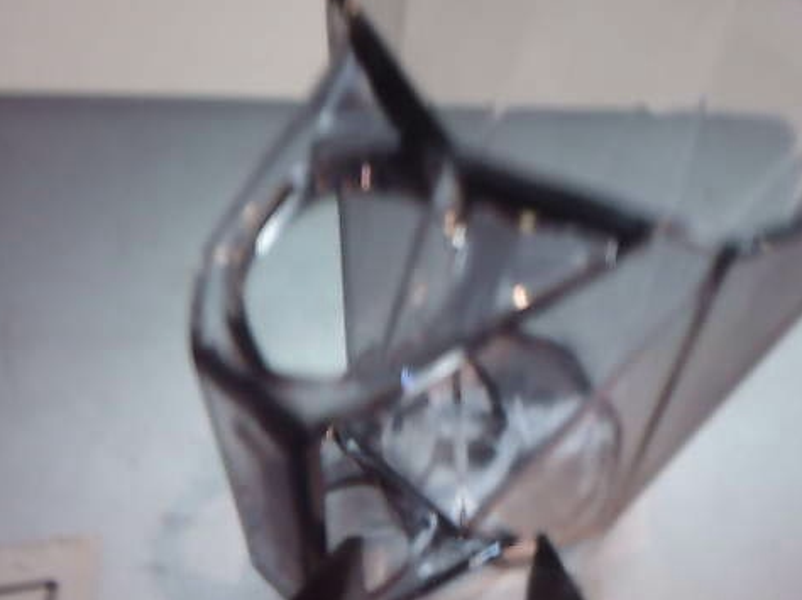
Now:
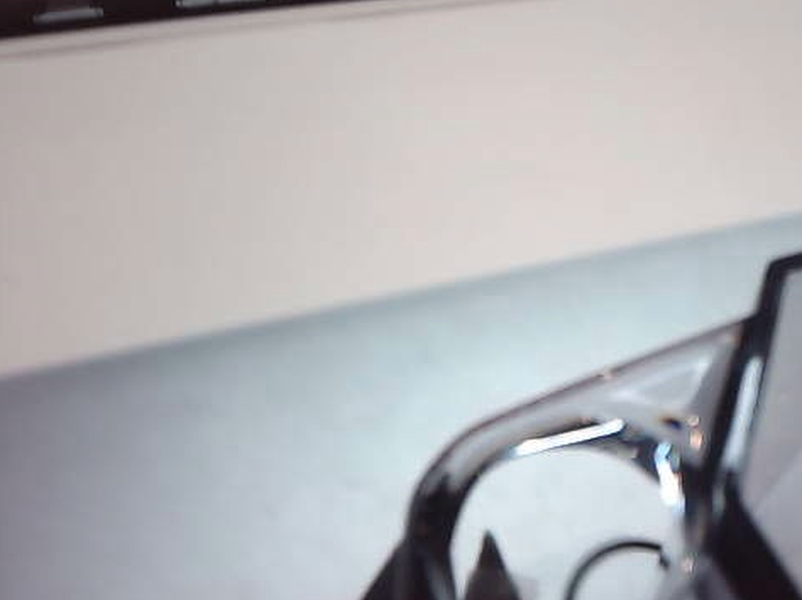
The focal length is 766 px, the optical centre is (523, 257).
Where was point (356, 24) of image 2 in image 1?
out of view
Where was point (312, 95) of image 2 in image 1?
out of view
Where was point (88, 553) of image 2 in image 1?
out of view
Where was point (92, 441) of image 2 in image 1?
out of view
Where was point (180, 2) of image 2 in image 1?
out of view
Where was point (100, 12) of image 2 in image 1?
out of view
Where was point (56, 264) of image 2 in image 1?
out of view
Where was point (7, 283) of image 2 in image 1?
out of view
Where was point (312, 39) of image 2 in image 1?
out of view
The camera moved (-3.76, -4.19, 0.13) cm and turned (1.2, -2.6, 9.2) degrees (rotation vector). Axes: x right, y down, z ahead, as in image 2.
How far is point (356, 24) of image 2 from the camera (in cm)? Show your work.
In image 1: out of view, so can't triangulate
Estimated depth ≈ 39.0 cm
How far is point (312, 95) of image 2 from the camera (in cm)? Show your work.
In image 1: out of view, so can't triangulate
Estimated depth ≈ 34.2 cm
